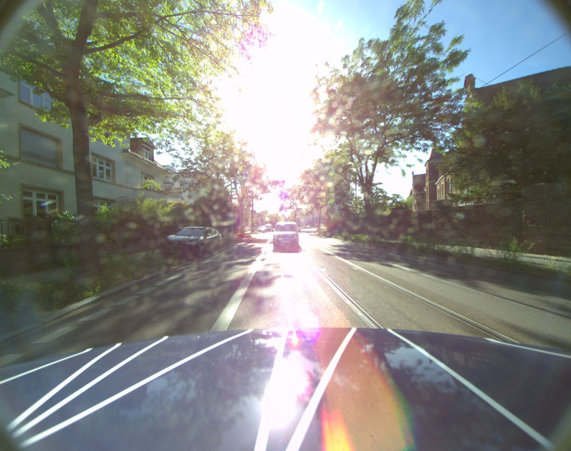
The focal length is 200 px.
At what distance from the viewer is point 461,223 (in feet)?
37.1

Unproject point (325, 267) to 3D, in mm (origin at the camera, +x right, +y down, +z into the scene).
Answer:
(1519, 1552, 7757)

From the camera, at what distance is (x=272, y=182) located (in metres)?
38.8

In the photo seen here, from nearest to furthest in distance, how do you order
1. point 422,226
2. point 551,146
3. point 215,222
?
point 551,146 < point 422,226 < point 215,222

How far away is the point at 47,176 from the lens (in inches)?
459

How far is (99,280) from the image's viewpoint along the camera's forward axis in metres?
5.48

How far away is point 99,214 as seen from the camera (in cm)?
1308

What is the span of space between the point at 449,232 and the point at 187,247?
48.7ft

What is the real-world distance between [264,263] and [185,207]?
56.2 feet

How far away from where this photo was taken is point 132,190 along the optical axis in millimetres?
18301

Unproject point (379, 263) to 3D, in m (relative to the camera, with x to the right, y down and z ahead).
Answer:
(4.04, 1.55, 8.70)

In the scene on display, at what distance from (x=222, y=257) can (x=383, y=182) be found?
135ft

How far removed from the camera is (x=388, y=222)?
18.9 meters

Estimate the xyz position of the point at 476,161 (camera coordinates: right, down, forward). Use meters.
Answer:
(12.27, -4.26, 12.97)

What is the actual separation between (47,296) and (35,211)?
1138 cm

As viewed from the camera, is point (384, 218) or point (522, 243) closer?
point (522, 243)

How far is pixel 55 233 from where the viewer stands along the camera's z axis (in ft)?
24.9

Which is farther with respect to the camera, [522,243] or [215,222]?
[215,222]

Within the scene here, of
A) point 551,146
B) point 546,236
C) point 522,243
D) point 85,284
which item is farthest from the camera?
point 551,146

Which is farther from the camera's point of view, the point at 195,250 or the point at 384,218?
the point at 384,218

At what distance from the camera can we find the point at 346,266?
8.11 m

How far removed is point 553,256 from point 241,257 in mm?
12953

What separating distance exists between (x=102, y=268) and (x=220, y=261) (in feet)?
15.1
